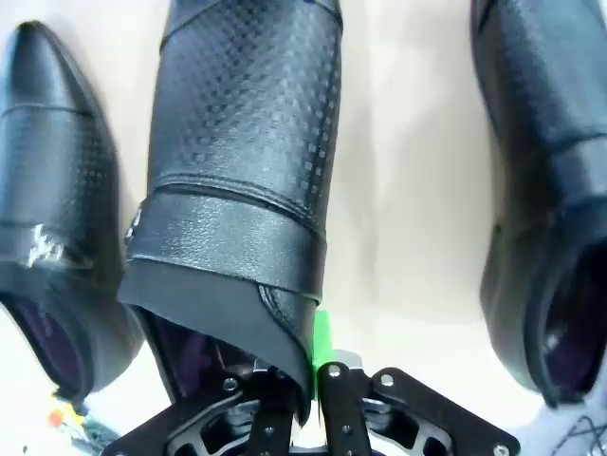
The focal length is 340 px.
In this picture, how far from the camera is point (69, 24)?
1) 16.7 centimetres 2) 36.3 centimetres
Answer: 1
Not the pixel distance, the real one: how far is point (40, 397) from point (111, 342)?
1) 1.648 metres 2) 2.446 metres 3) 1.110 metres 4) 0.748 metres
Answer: 4
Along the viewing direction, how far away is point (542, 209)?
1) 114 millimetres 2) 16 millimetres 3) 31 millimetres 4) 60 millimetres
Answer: 1
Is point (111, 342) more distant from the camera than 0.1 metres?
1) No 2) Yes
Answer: 2
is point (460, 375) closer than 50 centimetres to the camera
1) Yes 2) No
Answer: 1
